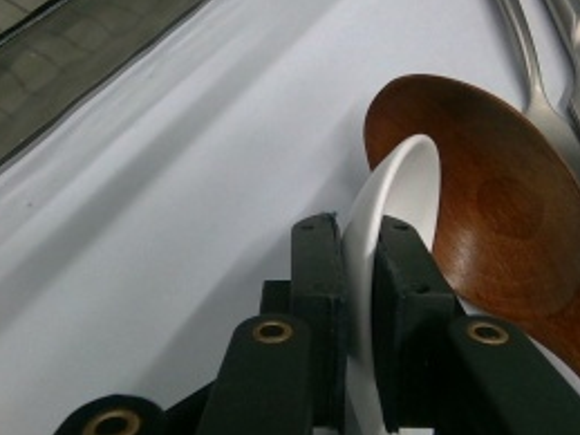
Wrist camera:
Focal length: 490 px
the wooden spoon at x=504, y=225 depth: 106mm
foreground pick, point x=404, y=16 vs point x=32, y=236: point x=32, y=236
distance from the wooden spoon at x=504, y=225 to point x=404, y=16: 101mm
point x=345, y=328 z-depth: 78mm
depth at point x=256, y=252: 129mm
